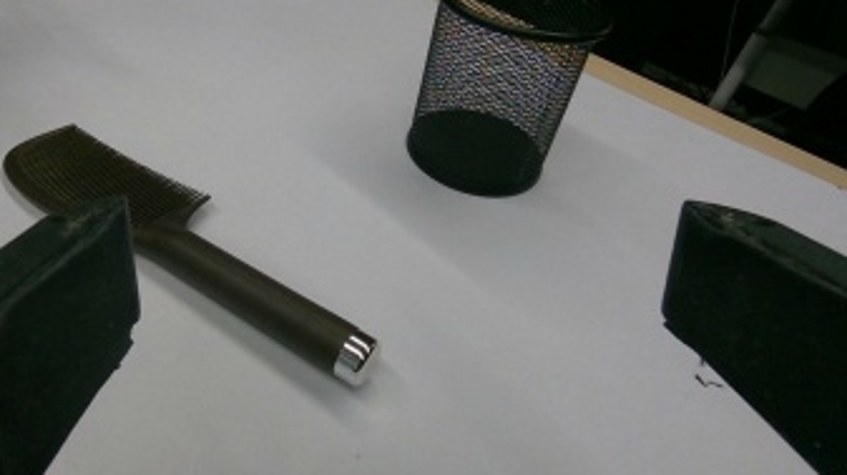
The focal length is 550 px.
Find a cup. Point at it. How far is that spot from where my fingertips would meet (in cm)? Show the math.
Where the fingertips would meet: at (396, 214), depth: about 11.2 cm
Cup: at (519, 28), depth: about 24.2 cm
Ahead = object depth - fingertip depth = 24.2 - 11.2 = 13.0 cm
Right of the fingertips: about 6.5 cm
Down from the fingertips: about -7.5 cm
Distance = sqrt(ahead^2 + right^2 + down^2) = sqrt(13.0^2 + 6.5^2 + (-7.5)^2) = 16.4 cm
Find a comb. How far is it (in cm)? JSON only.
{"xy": [64, 167], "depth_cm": 27.5}
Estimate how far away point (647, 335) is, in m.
0.24
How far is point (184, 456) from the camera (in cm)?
18.1
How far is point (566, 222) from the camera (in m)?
0.30
